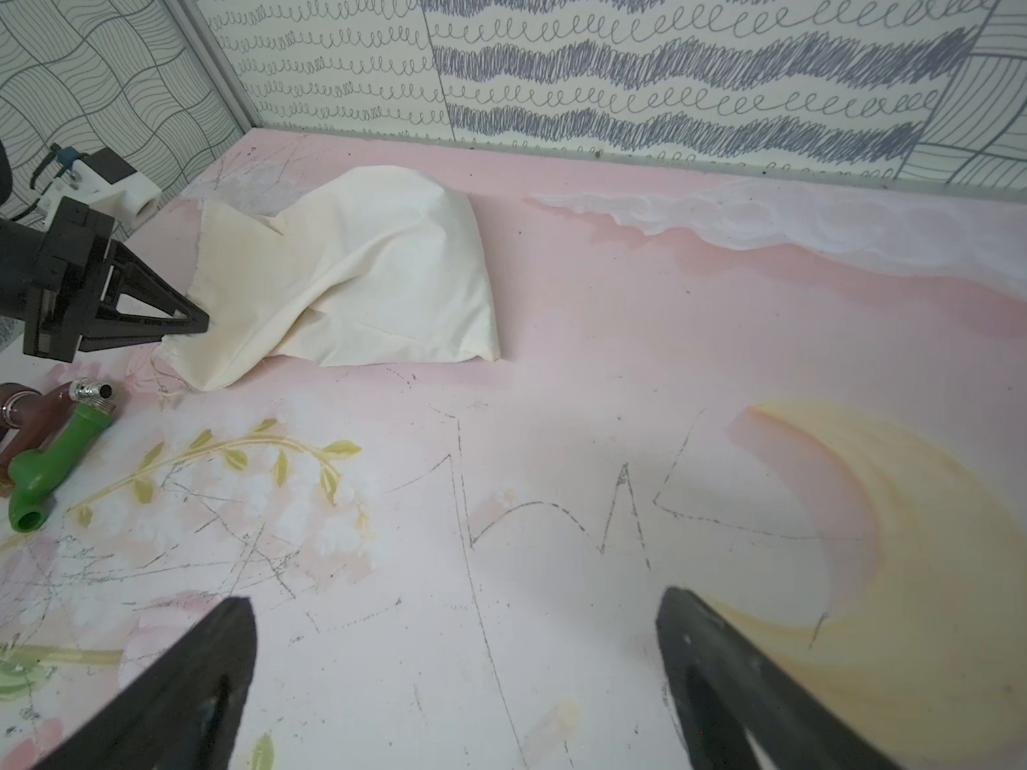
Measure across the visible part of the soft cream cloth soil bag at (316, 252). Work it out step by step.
Actual size ≈ 15.5 cm
Edge pixels: (310, 192), (329, 365)
Size in the image = √((329 - 310)² + (365 - 192)²) = 174 px
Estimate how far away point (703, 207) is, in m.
0.354
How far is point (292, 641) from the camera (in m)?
0.253
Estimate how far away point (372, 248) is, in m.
0.329
